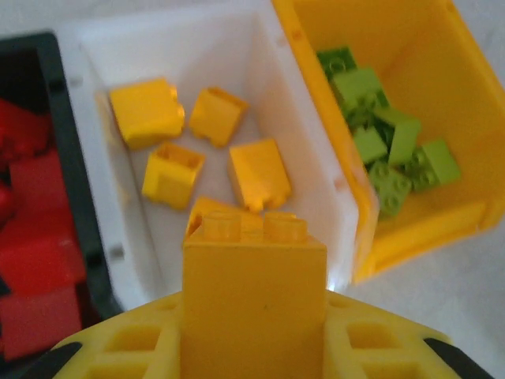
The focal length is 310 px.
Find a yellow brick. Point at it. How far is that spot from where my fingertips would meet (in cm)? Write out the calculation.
Where the fingertips would meet: pixel (250, 307), depth ≈ 9.3 cm
Yellow brick: pixel (147, 110), depth ≈ 20.3 cm
Ahead = object depth - fingertip depth = 20.3 - 9.3 = 11.0 cm
Right of the fingertips ≈ -6.6 cm
Down from the fingertips ≈ -8.7 cm
Distance = √(ahead² + right² + down²) = √(11.0² + (-6.6)² + (-8.7)²) = 15.5 cm
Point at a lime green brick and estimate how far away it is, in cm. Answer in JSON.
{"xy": [371, 145], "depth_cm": 21.4}
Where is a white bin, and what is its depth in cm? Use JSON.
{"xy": [230, 46], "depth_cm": 20.1}
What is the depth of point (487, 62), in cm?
19.1
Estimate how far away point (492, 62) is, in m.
0.30
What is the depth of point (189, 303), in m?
0.07
